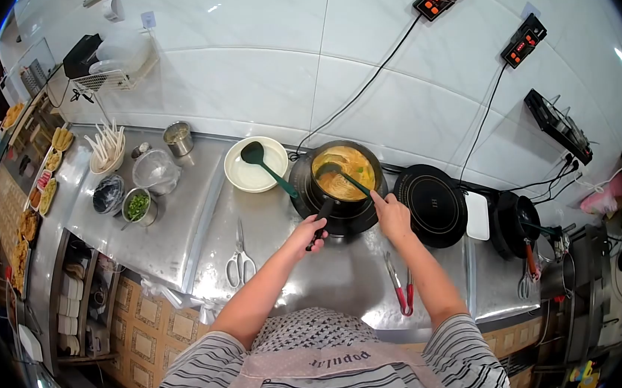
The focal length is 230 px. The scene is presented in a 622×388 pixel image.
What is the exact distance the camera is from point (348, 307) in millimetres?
642

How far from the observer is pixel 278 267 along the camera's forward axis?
0.418m

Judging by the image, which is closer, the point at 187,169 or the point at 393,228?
the point at 393,228

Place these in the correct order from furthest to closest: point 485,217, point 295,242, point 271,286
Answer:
point 485,217
point 295,242
point 271,286

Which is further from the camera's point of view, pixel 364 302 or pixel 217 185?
pixel 217 185

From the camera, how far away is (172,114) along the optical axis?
2.466 feet

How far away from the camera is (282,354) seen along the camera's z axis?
0.243 metres

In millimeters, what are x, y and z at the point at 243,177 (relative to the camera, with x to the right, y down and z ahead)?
(-227, -55, 754)

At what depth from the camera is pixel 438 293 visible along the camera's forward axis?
14.36 inches

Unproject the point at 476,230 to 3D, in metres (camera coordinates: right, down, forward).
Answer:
(0.690, 0.160, 0.770)

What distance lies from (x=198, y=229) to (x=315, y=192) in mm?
410

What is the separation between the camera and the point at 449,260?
0.716 metres

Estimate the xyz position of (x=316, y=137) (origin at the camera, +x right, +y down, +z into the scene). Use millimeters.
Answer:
(18, -195, 779)

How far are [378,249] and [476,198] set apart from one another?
549 millimetres

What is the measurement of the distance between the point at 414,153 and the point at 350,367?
2.457 ft

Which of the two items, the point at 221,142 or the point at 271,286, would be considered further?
the point at 221,142

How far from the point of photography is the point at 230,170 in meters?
0.745

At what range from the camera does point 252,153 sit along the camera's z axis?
781 mm

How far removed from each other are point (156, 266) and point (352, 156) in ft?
2.469

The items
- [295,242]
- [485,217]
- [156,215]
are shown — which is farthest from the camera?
[485,217]

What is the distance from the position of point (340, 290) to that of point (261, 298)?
35.5 centimetres

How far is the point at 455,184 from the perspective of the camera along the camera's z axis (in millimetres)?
779

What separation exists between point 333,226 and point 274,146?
1.196 ft
